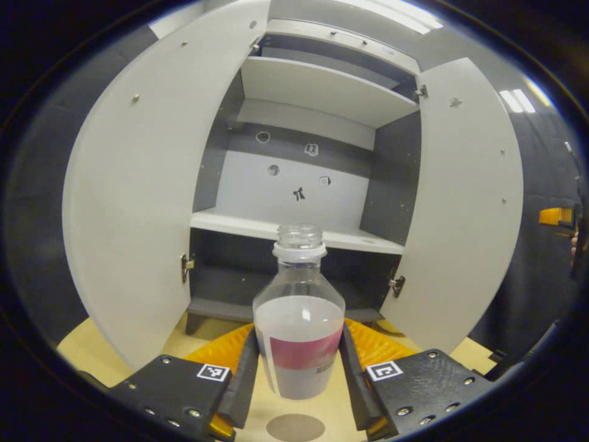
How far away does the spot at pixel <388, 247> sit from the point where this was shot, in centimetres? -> 41.6 centimetres
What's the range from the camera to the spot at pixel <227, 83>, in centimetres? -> 29.6 centimetres
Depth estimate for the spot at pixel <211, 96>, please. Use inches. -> 10.2 inches
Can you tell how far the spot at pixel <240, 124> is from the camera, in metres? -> 0.575 metres
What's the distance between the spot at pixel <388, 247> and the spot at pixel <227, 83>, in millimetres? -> 550 millimetres
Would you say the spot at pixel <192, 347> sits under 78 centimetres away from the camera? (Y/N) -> Y
